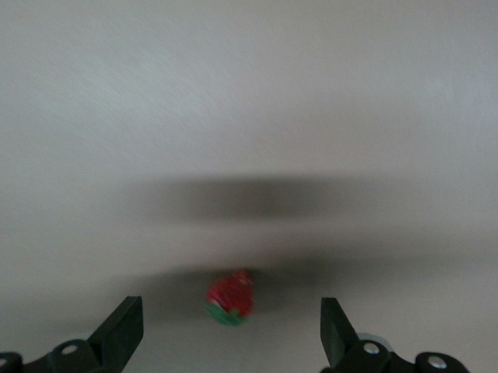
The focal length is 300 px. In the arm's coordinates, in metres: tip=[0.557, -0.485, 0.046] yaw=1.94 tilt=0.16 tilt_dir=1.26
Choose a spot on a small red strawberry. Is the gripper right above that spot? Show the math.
Small red strawberry: at (230, 295)
Spot straight below the gripper: (227, 263)
Offset right in the image ≈ 0.000 m
Offset up in the image ≈ -0.013 m
Image right, in the arm's axes = (cos(yaw), sin(yaw)) = (cos(1.94), sin(1.94)) = (-0.361, 0.933)
Image up, in the arm's axes = (-sin(yaw), cos(yaw)) = (-0.933, -0.361)
Move = offset right × image right + offset up × image up = 0.000 × (-0.361, 0.933) + (-0.013) × (-0.933, -0.361) = (0.012, 0.005) m
New position = tip + move = (0.557, -0.485) + (0.012, 0.005) = (0.569, -0.480) m
Length of the move = √(0.012² + 0.005²) = 0.013 m
Lined up (within 0.02 m)? 0.013 < 0.02, so yes
